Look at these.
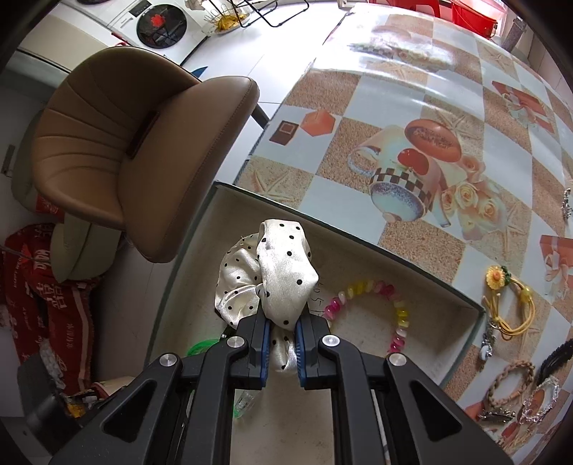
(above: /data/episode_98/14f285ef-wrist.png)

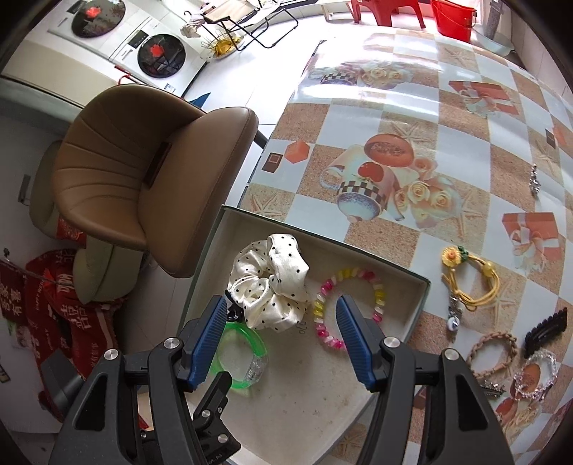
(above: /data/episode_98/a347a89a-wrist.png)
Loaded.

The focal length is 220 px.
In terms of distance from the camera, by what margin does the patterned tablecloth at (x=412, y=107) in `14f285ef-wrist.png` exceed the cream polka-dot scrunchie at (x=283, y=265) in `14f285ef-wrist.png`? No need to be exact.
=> 5 cm
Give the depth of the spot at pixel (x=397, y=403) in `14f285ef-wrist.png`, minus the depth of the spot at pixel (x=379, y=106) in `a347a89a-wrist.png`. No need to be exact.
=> -16 cm
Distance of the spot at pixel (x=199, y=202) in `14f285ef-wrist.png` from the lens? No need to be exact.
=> 43 cm
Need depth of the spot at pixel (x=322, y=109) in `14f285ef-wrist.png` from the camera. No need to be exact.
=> 18 cm
